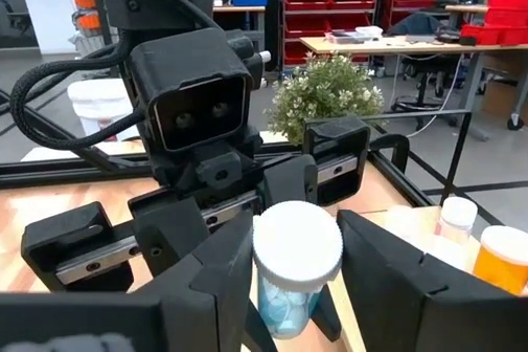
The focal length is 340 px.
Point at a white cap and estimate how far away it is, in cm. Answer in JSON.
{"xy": [297, 240], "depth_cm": 9.8}
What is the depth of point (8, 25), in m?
4.550
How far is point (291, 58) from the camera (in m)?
3.773
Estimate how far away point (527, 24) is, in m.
2.322
